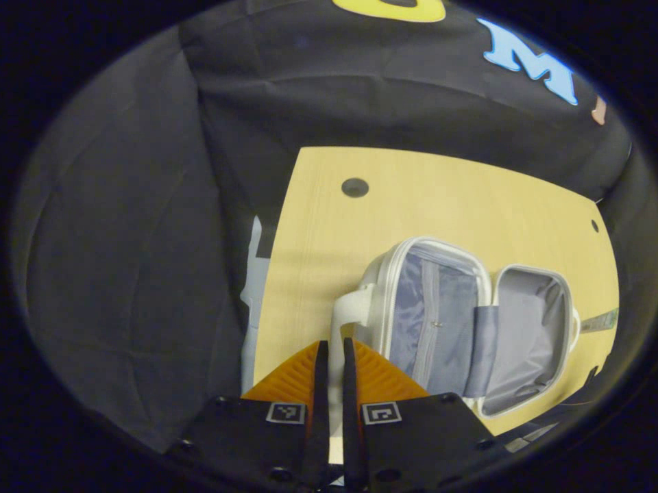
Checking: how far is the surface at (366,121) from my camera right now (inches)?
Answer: ~23.1in
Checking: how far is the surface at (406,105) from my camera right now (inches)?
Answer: ~19.3in
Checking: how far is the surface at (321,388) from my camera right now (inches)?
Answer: ~3.1in
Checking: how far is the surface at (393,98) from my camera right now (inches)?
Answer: ~18.9in
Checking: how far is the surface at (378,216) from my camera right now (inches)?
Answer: ~11.4in
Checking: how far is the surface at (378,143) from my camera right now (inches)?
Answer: ~25.9in
